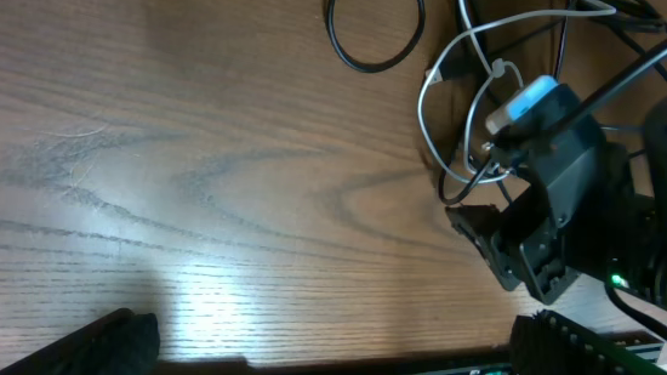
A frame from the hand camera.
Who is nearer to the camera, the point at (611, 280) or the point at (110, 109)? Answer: The point at (611, 280)
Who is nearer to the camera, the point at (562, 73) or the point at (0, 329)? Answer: The point at (0, 329)
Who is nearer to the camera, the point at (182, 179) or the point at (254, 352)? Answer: The point at (182, 179)
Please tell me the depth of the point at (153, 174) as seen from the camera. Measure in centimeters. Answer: 27.7 centimetres
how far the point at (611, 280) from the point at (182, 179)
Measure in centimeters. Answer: 28.0 centimetres
